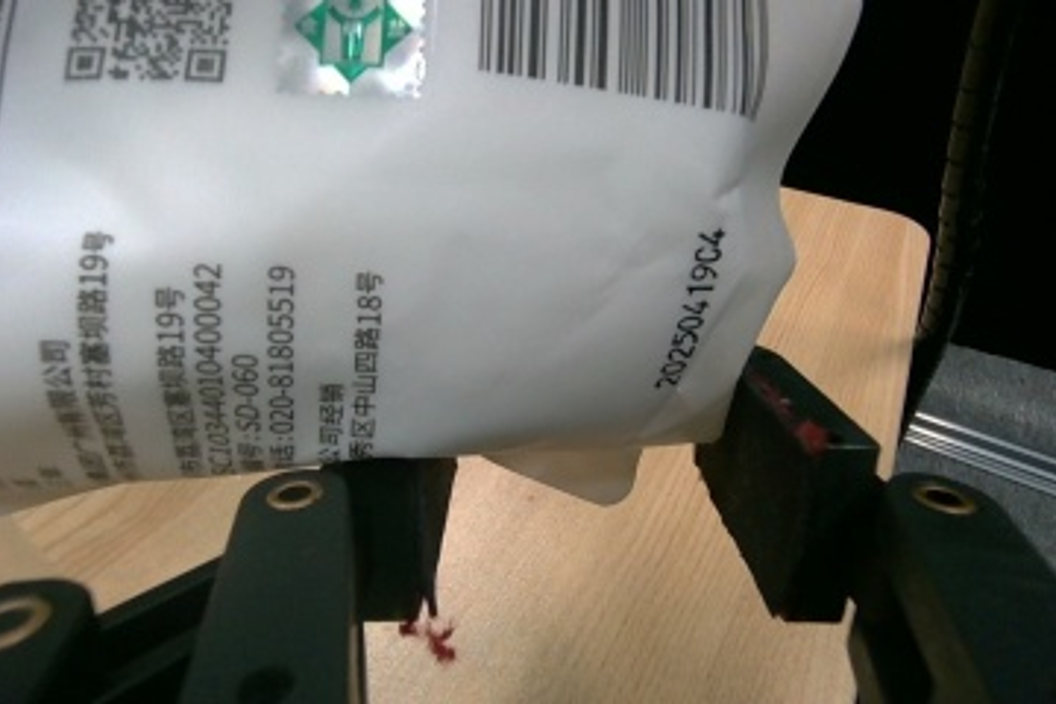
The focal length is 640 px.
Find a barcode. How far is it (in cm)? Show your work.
Pixel: (661, 51)
Endpoints: (479, 60), (764, 60)
Apparent size = 764 - 479 = 285 px
Physical size ≈ 3.0 cm
Depth = focal length · physical size / apparent size = 640 · 3.0 / 285 = 6.7 cm
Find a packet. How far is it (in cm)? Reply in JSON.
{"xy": [306, 230], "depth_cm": 5.9}
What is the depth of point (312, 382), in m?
0.06
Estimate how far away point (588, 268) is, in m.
0.07
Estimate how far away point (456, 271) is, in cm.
6.2
